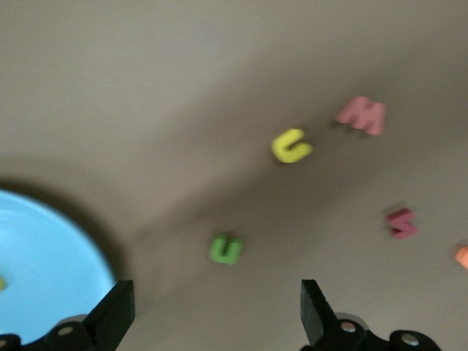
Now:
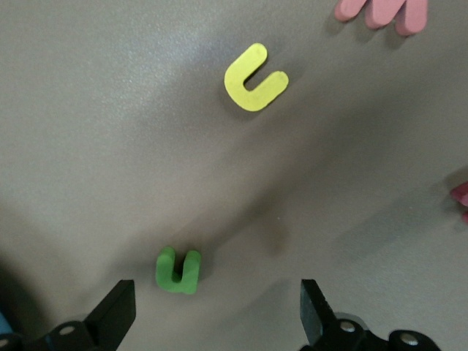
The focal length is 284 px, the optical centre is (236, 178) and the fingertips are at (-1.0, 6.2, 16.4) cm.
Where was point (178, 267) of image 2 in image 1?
[225, 246]
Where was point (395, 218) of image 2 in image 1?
[355, 231]
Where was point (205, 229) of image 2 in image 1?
[247, 225]
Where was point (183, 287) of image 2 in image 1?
[226, 260]
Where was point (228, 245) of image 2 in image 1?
[259, 236]
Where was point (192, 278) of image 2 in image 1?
[234, 254]
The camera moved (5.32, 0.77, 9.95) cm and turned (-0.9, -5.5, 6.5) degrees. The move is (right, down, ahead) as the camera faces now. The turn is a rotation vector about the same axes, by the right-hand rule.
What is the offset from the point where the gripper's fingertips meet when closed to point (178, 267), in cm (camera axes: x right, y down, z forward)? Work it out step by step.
Same point in image 1: (225, 246)
Lens distortion: small
Without the rotation = (225, 246) rotated by (0.9, 5.5, -6.5) degrees = (260, 241)
Disparity in x = 260 - 178 = 82 px
Pixels from centre = 260 - 236 = 24 px
Depth = (focal length × move right - pixels from centre × move ahead) / disparity = (284 × 5.32 - 24 × 9.95) / 82 = (1510.88 - 238.8) / 82 = 1272.08 / 82 = 15.5 cm
Right of the camera = (x - centre x) × depth / focal length = (178 - 236) × 15.5 / 284 = -3.2 cm
Down from the camera = (y - centre y) × depth / focal length = (267 - 178) × 15.5 / 284 = 4.9 cm
Offset = (right, down, depth) - fingertips = (-3.2, 4.9, 15.5) - (-1.0, 6.2, 16.4) = (-2.2, -1.3, -0.9) cm
Between the fingers? maybe
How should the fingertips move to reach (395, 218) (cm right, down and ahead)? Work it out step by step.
Same point in image 1: (355, 231)
Lens distortion: small
Without the rotation = (355, 231) rotated by (0.9, 5.5, -6.5) degrees = (393, 213)
Disparity in y = 213 - 218 = -5 px, too small to triangulate
Estimated depth ≈ 14.9 cm
Right of the camera = (x - centre x) × depth / focal length = (395 - 236) × 14.9 / 284 = 8.3 cm
Down from the camera = (y - centre y) × depth / focal length = (218 - 178) × 14.9 / 284 = 2.1 cm
Offset = (right, down, depth) - fingertips = (8.3, 2.1, 14.9) - (-1.0, 6.2, 16.4) = (9.3, -4.1, -1.5) cm
Between the fingers? no
